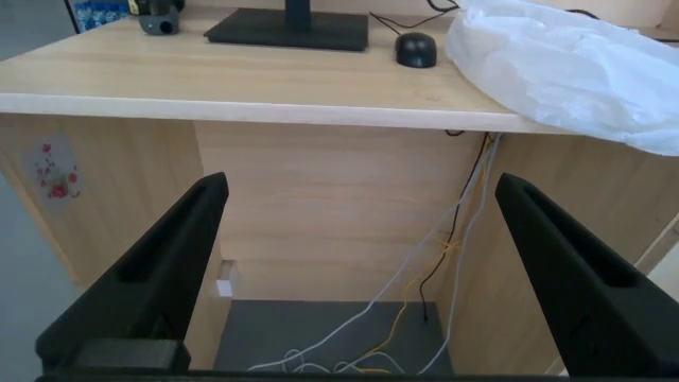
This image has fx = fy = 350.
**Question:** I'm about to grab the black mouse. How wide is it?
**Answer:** 4.9cm

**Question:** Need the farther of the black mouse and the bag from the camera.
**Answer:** Looks like the black mouse.

